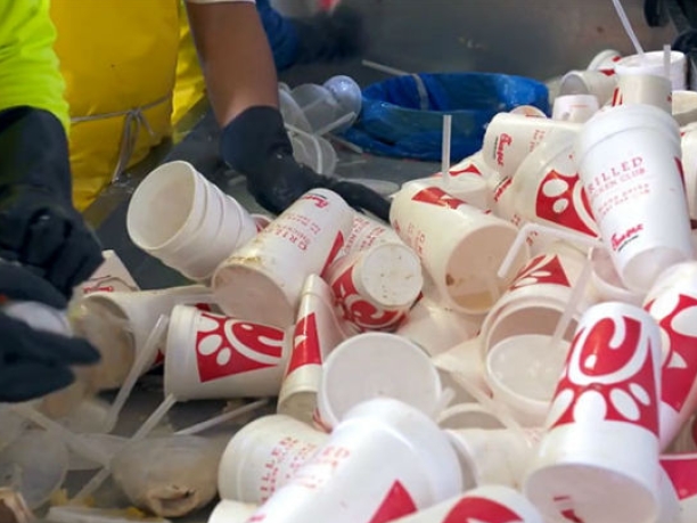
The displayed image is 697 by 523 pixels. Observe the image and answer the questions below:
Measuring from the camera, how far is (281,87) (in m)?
2.36

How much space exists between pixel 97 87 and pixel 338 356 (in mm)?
1233

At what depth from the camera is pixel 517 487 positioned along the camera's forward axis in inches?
34.4

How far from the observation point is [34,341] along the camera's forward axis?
980 mm

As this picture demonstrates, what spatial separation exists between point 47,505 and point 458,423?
42cm

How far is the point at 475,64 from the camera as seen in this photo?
2.74 m

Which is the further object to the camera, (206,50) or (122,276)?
(206,50)

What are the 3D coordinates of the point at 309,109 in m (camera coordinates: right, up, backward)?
(-0.08, 0.32, -2.29)

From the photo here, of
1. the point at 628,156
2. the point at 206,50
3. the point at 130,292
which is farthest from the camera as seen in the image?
the point at 206,50

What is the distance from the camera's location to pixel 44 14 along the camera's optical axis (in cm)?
150

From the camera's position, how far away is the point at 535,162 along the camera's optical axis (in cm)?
128

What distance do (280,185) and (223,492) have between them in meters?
0.88

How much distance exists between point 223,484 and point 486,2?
6.31ft

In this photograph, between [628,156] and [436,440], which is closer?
[436,440]

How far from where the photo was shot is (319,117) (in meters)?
2.28

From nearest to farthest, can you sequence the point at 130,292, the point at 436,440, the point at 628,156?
the point at 436,440
the point at 628,156
the point at 130,292

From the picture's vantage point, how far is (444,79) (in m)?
2.45

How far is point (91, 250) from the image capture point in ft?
3.96

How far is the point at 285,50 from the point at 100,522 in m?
1.81

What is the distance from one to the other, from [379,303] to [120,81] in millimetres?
1038

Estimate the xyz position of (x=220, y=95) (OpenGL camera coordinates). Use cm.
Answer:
(-24, 32, -208)

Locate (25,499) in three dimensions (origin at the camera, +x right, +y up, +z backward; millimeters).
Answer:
(-315, -232, -1077)

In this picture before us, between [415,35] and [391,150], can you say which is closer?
[391,150]
